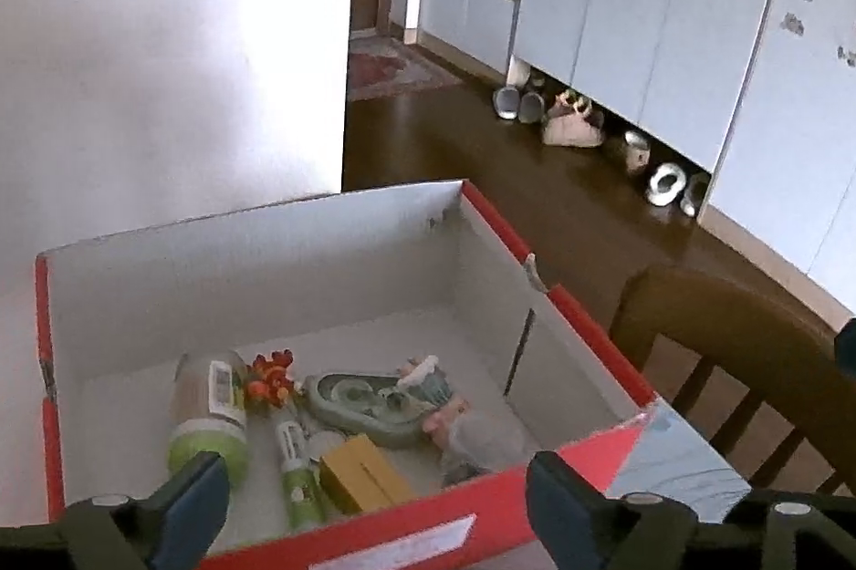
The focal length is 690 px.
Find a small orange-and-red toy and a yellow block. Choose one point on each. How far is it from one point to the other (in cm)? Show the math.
Small orange-and-red toy: pixel (269, 380), depth: about 38.9 cm
Yellow block: pixel (363, 474), depth: about 33.7 cm
Offset across the image: about 6.9 cm
Depth offset = 38.9 - 33.7 = 5.2 cm
Straight-line distance = sqrt(offset across the image^2 + depth offset^2) = sqrt(6.9^2 + 5.2^2) = 8.6 cm
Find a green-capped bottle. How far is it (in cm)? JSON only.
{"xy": [205, 415], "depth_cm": 34.4}
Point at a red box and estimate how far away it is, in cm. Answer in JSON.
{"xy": [404, 556], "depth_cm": 28.6}
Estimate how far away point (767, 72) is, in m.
1.547
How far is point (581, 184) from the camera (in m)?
2.081
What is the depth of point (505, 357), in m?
0.416
